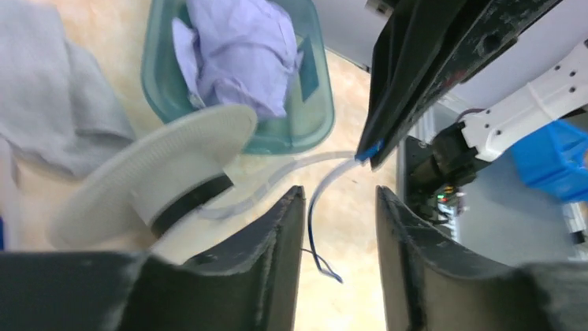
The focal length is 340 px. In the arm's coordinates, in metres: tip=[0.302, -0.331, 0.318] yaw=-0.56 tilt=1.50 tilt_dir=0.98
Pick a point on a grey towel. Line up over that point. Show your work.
Grey towel: pixel (65, 128)
Spot straight below the gripper: (229, 313)
Offset right in the picture ≈ -0.212 m
Offset up in the picture ≈ 0.159 m
Picture right, in the arm's axes = (cos(yaw), sin(yaw)) = (cos(-0.56), sin(-0.56)) = (0.847, -0.531)
Picture up, in the arm's axes = (-sin(yaw), cos(yaw)) = (0.531, 0.847)
Move = offset right × picture right + offset up × picture up = -0.212 × (0.847, -0.531) + 0.159 × (0.531, 0.847) = (-0.095, 0.247) m
New position = tip + move = (0.302, -0.331) + (-0.095, 0.247) = (0.207, -0.084) m
Length of the move = √((-0.095)² + 0.247²) = 0.265 m
Lined up already (within 0.02 m)? 0.265 ≥ 0.02, so no
